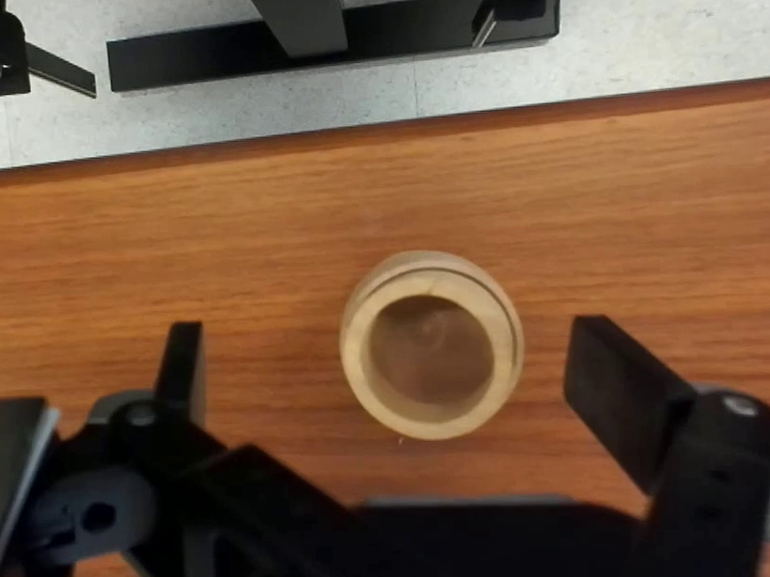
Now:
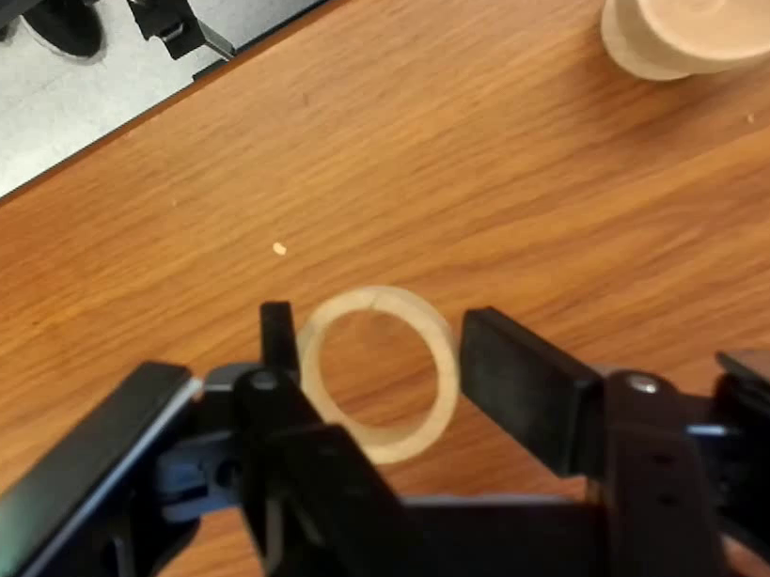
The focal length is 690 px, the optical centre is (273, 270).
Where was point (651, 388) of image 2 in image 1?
on the gripper
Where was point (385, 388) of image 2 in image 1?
hidden
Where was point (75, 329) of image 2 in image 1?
out of view
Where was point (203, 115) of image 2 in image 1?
out of view
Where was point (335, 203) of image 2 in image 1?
[24, 361]
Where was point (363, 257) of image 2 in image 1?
hidden
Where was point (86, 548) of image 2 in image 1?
on the gripper
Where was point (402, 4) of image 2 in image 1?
[145, 202]
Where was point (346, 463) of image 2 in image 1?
on the gripper
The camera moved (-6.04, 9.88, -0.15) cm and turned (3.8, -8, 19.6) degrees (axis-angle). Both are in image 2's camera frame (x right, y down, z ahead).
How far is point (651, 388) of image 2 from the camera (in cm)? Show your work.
Same point in image 1: it moves with the camera, so can't triangulate
Depth by eye ≈ 11.9 cm
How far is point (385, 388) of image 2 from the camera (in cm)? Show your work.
Same point in image 1: hidden, so can't triangulate
Depth by eye ≈ 26.5 cm
